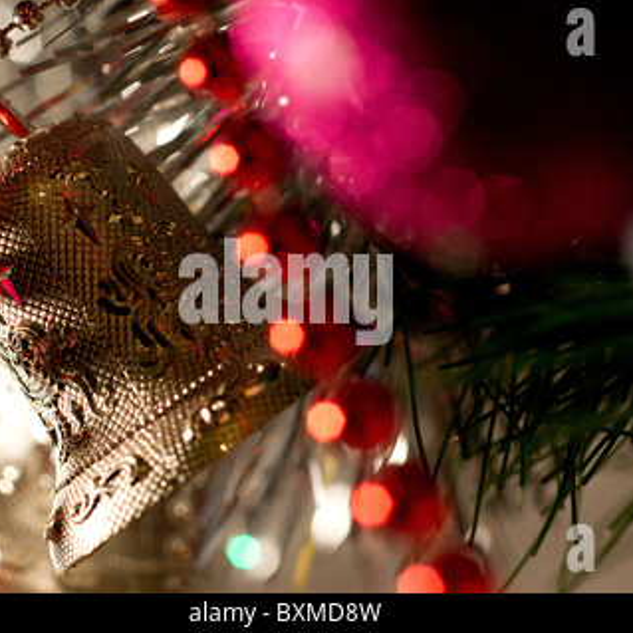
> Is the spot at pixel (159, 487) more in the foreground than the red bead at (249, 155)? Answer yes or no.
Yes.
> Where along the depth axis is the embossed gold ornament at (110, 328), counting from the camera?
5.0 inches.
> How far is the spot at pixel (22, 340) from where the picture was taken?
5.1 inches.
> What distance separates the spot at pixel (135, 503) from the camera?
4.7 inches.
> I'd like to know the distance between the embossed gold ornament at (110, 328) and the spot at pixel (135, 503).
0.7 inches.
> camera to the spot at pixel (64, 161) distance pls
5.1 inches.
